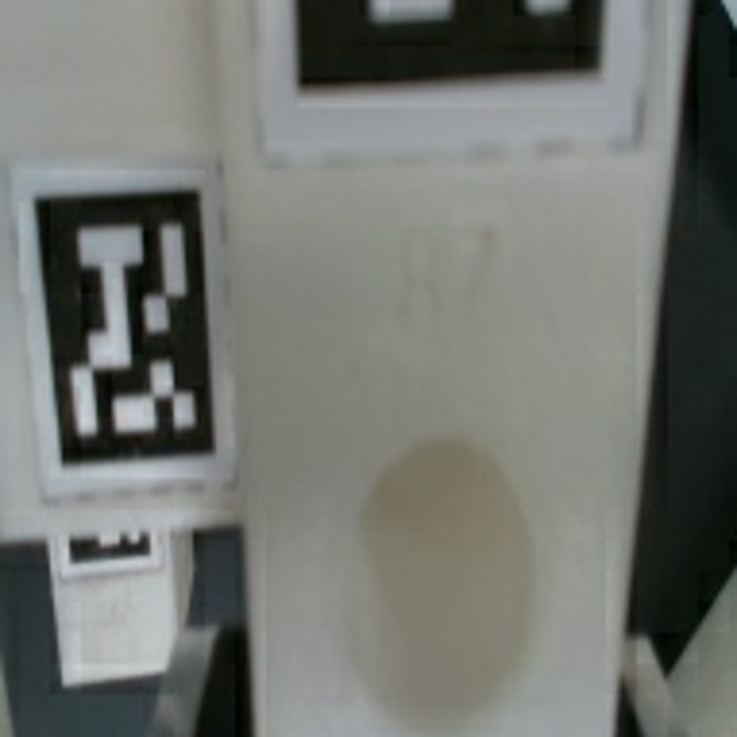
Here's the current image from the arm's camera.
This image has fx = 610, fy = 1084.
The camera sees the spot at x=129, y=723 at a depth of 20.3 centimeters.
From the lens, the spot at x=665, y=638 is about 20.8 centimeters away.
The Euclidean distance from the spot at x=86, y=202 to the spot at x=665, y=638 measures 20.0 centimeters.
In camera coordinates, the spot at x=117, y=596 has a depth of 15.9 centimeters.
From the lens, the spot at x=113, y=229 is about 7.3 centimeters away.
